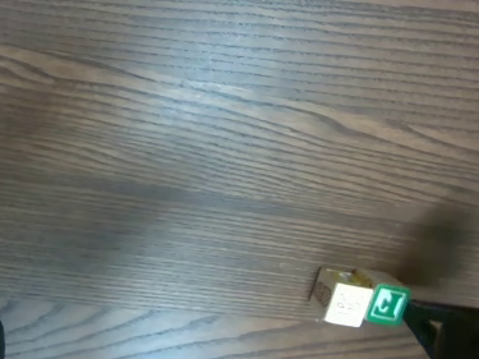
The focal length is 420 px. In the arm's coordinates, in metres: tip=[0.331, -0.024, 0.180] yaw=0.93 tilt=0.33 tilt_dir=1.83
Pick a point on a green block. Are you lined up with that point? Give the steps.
Green block: at (388, 302)
Where the gripper would land: (154, 182)
Error right in the image ~ 0.164 m
Error up in the image ~ -0.088 m
Image right, in the arm's axes = (cos(yaw), sin(yaw)) = (cos(0.93), sin(0.93)) = (0.598, 0.802)
Image up, in the arm's axes = (-sin(yaw), cos(yaw)) = (-0.802, 0.598)
Move = error right * image right + error up * image up = 0.164 * (0.598, 0.802) + (-0.088) * (-0.802, 0.598) = (0.169, 0.079) m
Goal = tip + move = (0.331, -0.024) + (0.169, 0.079) = (0.500, 0.055) m
Length of the move = sqrt(0.169**2 + 0.079**2) = 0.187 m
Lined up (within 0.02 m)? 0.187 >= 0.02, so no
